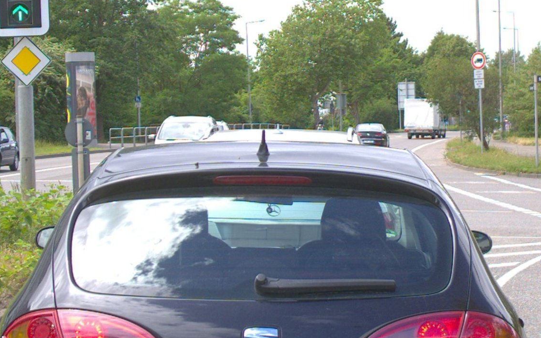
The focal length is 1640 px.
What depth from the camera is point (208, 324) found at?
463 cm

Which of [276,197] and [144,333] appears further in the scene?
[276,197]

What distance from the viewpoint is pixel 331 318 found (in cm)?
464

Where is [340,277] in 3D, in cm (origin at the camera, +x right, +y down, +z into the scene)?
(23, 35, 529)

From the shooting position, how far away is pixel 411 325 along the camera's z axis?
462cm

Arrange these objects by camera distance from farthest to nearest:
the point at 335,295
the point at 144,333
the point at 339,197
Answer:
the point at 335,295 > the point at 339,197 > the point at 144,333

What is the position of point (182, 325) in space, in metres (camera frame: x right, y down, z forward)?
(-0.25, 0.44, 4.68)

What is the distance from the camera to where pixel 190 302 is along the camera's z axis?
200 inches

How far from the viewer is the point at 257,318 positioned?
4636 mm

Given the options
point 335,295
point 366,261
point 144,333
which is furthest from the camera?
point 366,261

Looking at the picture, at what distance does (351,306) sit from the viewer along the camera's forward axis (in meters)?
4.70

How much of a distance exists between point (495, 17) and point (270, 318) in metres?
62.5

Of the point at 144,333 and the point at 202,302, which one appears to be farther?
the point at 202,302

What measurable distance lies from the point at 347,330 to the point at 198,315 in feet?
1.37

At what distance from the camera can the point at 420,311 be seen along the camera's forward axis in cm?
452

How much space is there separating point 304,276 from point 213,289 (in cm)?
33

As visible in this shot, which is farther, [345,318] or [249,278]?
[249,278]

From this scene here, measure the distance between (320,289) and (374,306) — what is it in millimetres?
719

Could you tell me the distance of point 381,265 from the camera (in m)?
5.32

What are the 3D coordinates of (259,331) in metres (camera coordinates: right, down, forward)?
(-0.03, 0.45, 4.57)

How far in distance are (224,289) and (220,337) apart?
0.63 meters

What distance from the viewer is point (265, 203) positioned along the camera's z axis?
4948mm

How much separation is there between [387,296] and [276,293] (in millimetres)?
346
